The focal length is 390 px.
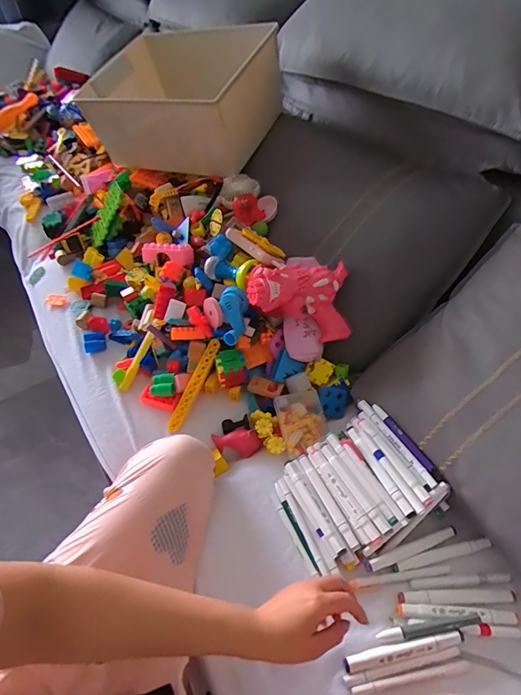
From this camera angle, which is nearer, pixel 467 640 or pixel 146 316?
pixel 467 640

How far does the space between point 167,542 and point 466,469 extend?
41.3cm

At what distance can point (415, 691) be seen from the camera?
455mm

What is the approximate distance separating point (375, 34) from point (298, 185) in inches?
11.52

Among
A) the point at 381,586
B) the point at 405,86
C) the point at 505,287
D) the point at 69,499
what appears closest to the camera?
the point at 381,586

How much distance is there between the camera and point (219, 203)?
0.843 m

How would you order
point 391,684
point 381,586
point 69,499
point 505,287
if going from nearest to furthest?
point 391,684 < point 381,586 < point 505,287 < point 69,499

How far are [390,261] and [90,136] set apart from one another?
1009 mm

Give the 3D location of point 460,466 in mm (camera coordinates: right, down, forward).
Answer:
(272, 161, 534)

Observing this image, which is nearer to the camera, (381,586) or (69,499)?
(381,586)

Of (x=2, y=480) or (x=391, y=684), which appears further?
(x=2, y=480)

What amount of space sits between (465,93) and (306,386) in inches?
21.13

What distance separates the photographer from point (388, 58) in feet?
2.338

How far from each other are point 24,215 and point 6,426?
0.628m

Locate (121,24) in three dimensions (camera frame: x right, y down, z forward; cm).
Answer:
(-49.5, -115.4, 140.3)

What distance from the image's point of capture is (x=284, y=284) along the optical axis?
0.645 m

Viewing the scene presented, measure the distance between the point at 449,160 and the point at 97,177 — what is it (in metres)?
0.907

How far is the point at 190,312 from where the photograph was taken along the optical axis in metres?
0.714

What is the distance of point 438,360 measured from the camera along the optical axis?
596 millimetres

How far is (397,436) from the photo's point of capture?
0.593 m

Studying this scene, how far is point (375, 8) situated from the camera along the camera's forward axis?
2.292 ft

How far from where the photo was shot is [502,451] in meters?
0.510

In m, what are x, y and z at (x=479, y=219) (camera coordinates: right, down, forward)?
(0.386, -0.226, 0.695)
